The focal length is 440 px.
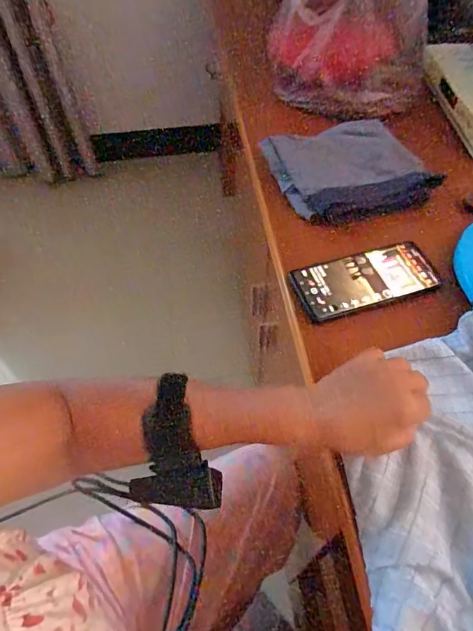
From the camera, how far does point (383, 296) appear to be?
47.1 centimetres

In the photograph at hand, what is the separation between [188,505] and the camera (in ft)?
1.130

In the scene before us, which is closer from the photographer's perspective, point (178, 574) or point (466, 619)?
point (466, 619)

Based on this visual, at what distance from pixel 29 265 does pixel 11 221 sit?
0.145m

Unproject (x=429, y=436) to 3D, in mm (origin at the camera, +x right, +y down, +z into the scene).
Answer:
(169, 106, 382)

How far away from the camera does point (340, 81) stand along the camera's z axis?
67.0cm

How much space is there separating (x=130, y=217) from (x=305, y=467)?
115.6 cm

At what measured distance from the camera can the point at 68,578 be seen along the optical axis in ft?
0.914

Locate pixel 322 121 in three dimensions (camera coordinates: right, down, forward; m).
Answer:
(0.140, -0.317, 0.713)

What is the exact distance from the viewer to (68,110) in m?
1.206

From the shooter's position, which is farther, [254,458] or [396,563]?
[254,458]

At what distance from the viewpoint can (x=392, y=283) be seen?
1.585 ft

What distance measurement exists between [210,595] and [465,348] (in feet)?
1.227

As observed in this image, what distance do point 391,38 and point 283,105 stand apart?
17.6 centimetres

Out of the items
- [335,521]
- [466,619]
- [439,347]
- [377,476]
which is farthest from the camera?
[335,521]

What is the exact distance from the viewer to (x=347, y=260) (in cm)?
50.2

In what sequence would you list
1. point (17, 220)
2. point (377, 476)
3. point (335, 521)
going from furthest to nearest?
point (17, 220), point (335, 521), point (377, 476)

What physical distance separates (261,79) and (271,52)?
4.4cm

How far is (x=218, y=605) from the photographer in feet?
1.560

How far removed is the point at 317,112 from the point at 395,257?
0.334m

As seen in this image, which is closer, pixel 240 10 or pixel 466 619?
pixel 466 619

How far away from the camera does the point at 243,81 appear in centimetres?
69.2

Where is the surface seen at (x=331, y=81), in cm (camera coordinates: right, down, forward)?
(14.5, -36.0, 67.3)
